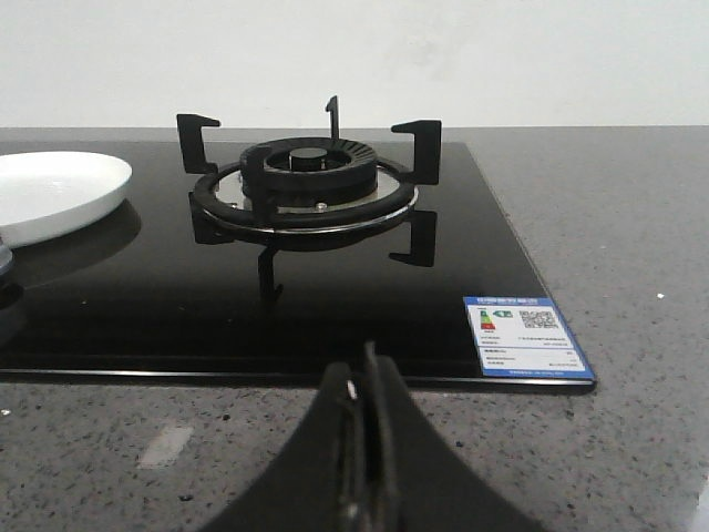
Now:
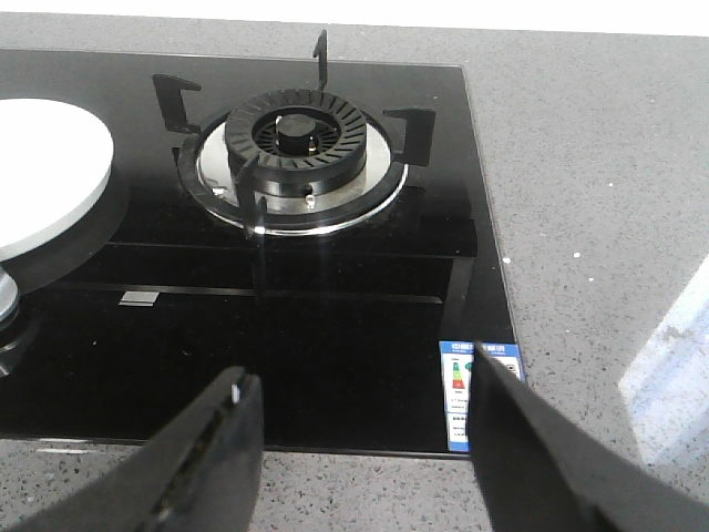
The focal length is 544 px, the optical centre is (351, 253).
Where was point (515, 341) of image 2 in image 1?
[548, 297]
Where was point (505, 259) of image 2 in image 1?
[527, 250]
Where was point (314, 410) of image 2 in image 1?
[322, 348]
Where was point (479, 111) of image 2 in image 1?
[485, 167]
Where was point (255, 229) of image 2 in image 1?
[268, 230]
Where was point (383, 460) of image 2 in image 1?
hidden
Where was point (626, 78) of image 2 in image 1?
[623, 148]
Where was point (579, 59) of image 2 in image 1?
[576, 139]
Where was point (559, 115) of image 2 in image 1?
[564, 168]
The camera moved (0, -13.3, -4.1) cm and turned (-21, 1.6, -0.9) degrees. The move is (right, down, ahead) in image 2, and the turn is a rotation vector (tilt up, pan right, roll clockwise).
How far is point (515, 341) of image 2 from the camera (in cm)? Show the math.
Match in image 1: (548, 297)
Lens distortion: small
With the camera's turn undone = (548, 297) rotated by (21, -1.6, 0.9) degrees = (539, 97)
Disparity in y = 97 − 341 = -244 px
Pixels from centre = 97 − 253 = -156 px
Depth = (focal length × move down − pixels from centre × move ahead) / disparity = (544 × (-13.3) − (-156) × (-4.1)) / (-244) = (-7235.2 − 639.6) / (-244) = -7874.8 / (-244) = 32.3 cm
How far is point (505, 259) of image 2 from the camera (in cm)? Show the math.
Match in image 1: (527, 250)
Lens distortion: small
With the camera's turn undone = (527, 250) rotated by (21, -1.6, 0.9) degrees = (524, 45)
Disparity in y = 45 − 259 = -214 px
Pixels from centre = 45 − 253 = -208 px
Depth = (focal length × move down − pixels from centre × move ahead) / disparity = (544 × (-13.3) − (-208) × (-4.1)) / (-214) = (-7235.2 − 852.8) / (-214) = -8088 / (-214) = 37.8 cm
